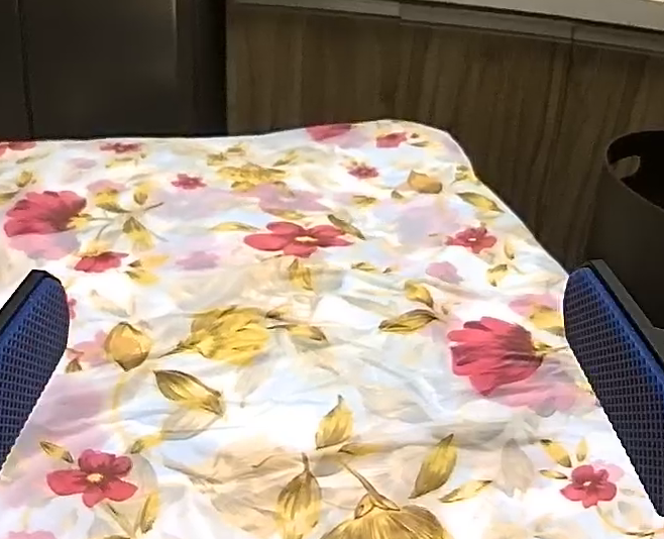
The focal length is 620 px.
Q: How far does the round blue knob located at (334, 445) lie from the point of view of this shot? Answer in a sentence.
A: I can't see the round blue knob here.
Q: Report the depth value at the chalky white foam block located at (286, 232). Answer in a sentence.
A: This image doesn't seem to have a chalky white foam block in it.
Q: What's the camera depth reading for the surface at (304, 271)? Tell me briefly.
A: Somewhere near 0.441 metres.
